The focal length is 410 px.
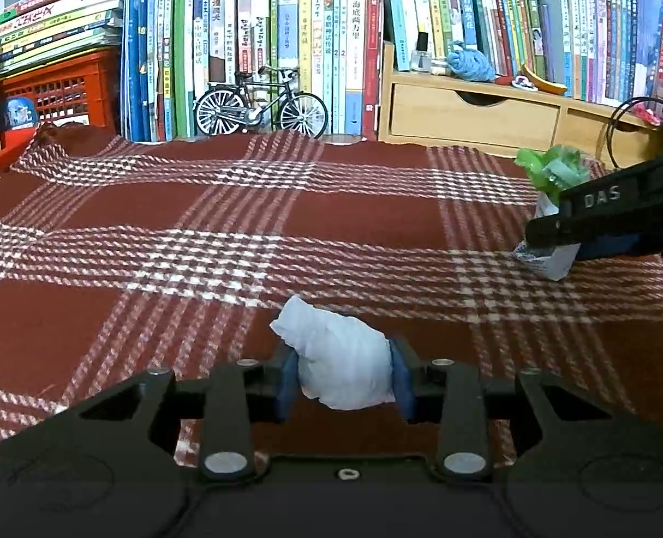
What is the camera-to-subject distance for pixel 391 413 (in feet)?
0.555

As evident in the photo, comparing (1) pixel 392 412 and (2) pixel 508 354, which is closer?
(1) pixel 392 412

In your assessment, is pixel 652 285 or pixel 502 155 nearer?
pixel 652 285

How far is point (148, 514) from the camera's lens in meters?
0.048

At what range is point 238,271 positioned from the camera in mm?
249

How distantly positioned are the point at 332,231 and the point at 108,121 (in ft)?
1.308

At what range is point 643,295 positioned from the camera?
0.235m

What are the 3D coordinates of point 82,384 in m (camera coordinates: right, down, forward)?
(-0.123, 0.058, 0.169)

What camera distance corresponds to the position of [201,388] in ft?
0.310

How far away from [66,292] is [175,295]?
0.258ft

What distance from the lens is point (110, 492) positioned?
50 mm

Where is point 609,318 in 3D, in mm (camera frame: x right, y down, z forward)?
(179, 35, 218)

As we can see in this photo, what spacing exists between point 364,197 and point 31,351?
280 millimetres

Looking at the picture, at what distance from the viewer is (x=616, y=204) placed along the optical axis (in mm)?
151

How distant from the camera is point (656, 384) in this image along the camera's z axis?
170 millimetres

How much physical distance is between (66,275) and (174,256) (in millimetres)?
80

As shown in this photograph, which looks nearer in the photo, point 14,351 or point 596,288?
point 14,351

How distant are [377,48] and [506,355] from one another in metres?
0.413

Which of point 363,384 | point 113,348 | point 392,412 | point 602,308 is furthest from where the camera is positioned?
point 602,308

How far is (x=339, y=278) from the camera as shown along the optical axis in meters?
0.248

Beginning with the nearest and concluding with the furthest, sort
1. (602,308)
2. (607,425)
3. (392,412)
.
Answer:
(607,425), (392,412), (602,308)

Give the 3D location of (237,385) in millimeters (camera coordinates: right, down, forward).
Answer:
(-21, 26, 88)

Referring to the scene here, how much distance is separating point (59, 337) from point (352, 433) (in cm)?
16.7
